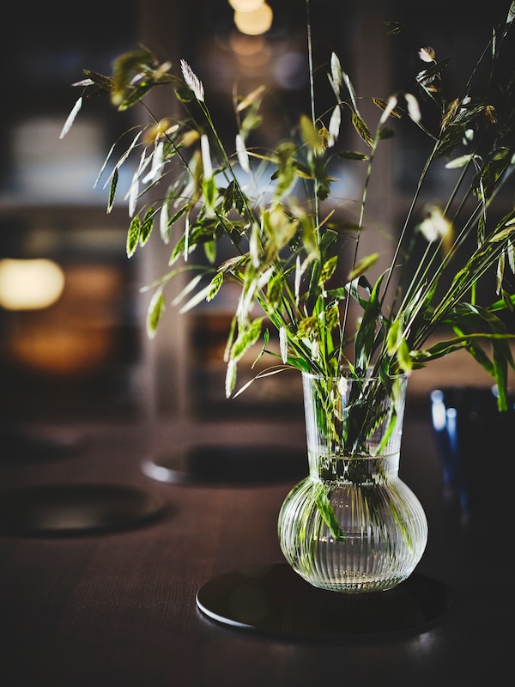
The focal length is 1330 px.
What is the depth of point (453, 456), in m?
1.354
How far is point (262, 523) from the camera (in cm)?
133.4
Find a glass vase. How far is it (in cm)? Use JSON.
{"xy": [354, 489], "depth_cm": 107.6}
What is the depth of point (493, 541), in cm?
126.2
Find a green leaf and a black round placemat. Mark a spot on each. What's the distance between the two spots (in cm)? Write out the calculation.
Green leaf: at (328, 512), depth ≈ 105.4 cm
Black round placemat: at (320, 607), depth ≈ 106.8 cm
Gap across the image ≈ 7.9 cm
Depth gap = 106.8 - 105.4 = 1.4 cm
Straight-line distance = sqrt(gap across the image^2 + depth gap^2) = sqrt(7.9^2 + 1.4^2) = 8.0 cm
